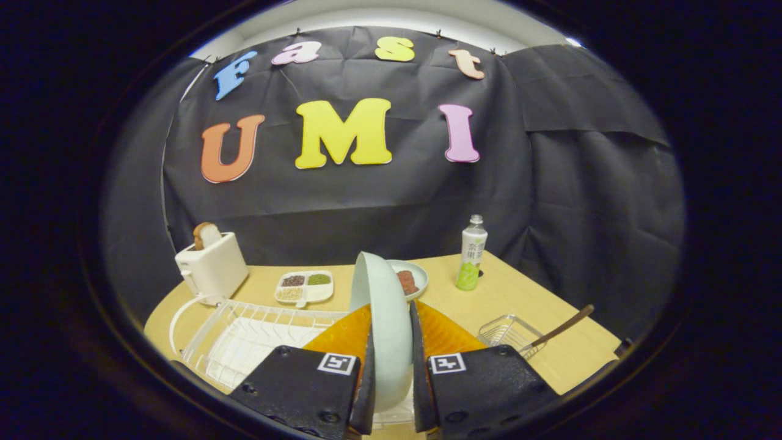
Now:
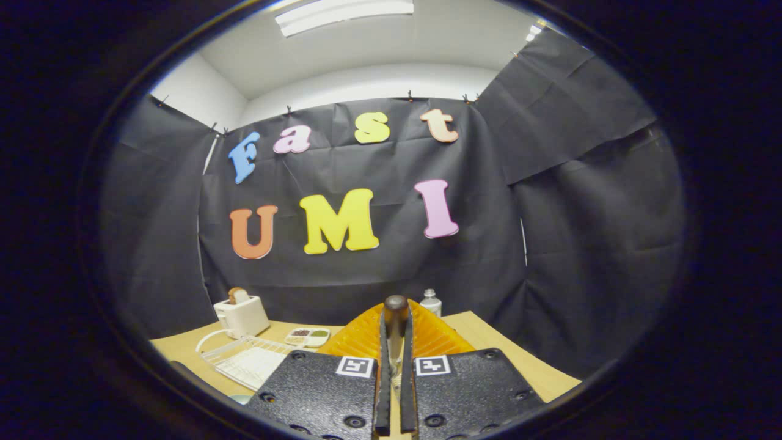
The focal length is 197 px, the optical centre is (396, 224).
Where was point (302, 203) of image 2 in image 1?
[299, 109]
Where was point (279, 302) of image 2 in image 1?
[259, 238]
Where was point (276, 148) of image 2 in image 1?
[275, 60]
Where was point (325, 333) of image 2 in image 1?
[327, 278]
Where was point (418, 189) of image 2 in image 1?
[442, 110]
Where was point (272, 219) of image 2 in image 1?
[255, 130]
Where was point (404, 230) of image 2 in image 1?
[423, 147]
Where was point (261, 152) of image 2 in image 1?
[255, 66]
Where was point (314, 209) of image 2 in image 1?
[315, 115]
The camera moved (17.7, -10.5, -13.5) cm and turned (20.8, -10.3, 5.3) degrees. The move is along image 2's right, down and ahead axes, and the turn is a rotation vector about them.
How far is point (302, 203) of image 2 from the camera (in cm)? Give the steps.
In image 1: (299, 109)
Lens distortion: too large to triangulate
Estimated depth ≈ 86.7 cm
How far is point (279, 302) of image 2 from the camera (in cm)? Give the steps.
In image 1: (259, 238)
Lens distortion: too large to triangulate
Estimated depth ≈ 75.7 cm
